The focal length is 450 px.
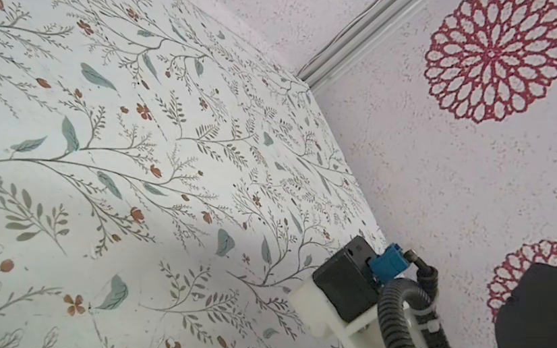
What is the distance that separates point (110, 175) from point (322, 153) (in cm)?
46.7

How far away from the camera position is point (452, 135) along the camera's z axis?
798 mm

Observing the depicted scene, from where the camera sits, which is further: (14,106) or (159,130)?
(159,130)

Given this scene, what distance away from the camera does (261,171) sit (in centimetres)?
51.3

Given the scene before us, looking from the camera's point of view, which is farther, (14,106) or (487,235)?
(487,235)

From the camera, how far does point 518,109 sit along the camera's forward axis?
2.458 ft

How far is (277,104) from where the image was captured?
68.1 cm

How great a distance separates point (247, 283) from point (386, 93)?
23.38 inches

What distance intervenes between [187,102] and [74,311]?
268 mm

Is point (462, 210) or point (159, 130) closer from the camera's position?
point (159, 130)

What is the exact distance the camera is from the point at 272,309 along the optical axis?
1.249 ft

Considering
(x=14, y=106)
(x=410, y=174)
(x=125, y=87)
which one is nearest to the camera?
(x=14, y=106)

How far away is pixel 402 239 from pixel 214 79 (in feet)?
1.478

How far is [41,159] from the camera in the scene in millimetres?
270

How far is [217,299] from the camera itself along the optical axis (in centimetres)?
32.9

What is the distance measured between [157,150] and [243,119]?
0.633ft

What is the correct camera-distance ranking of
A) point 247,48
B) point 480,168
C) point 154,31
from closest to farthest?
point 154,31, point 247,48, point 480,168

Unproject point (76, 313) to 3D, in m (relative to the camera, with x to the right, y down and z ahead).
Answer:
(-0.109, 0.070, 0.230)

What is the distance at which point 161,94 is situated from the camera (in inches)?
16.83

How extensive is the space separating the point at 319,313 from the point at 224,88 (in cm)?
37.1

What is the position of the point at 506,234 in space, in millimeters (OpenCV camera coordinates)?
(355, 92, 727)

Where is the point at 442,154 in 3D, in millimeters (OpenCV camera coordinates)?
(277, -27, 801)

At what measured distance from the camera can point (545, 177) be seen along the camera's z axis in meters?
0.713
